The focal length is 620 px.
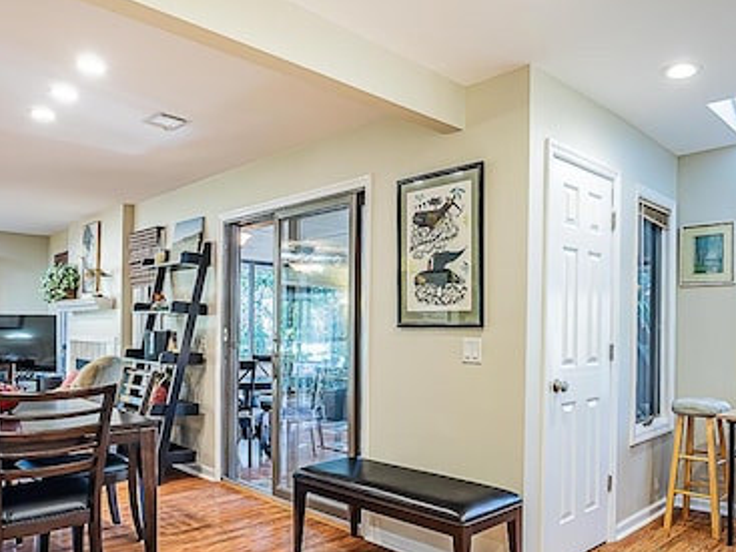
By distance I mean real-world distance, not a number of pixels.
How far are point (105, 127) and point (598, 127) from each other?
9.68 ft

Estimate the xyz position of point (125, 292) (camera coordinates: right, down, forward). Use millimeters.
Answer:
(-2332, 187, 6578)

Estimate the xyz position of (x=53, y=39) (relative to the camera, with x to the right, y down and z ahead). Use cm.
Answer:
(-130, -98, 296)

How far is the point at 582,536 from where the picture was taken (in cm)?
310

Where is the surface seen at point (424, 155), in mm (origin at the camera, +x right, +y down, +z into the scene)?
(321, -641, 3401)

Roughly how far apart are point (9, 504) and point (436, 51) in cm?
264

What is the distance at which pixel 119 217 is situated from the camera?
6.70 metres

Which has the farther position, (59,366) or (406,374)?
(59,366)

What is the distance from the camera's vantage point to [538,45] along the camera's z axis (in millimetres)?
2710

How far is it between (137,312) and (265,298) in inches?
76.3

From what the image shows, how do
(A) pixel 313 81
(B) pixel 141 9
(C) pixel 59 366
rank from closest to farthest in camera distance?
(B) pixel 141 9 < (A) pixel 313 81 < (C) pixel 59 366

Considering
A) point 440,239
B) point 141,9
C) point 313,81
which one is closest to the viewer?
point 141,9

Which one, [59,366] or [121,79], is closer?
[121,79]

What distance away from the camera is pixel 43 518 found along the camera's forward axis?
275 cm

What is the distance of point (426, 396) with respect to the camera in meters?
3.29

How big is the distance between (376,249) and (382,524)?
158 cm

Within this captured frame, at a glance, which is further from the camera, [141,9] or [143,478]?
[143,478]

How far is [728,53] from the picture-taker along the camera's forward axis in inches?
104

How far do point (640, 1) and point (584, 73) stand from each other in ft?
2.17

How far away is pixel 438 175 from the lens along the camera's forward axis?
3.29m

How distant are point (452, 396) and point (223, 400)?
2566mm

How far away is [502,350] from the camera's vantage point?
2.91 meters

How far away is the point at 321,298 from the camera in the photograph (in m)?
4.24
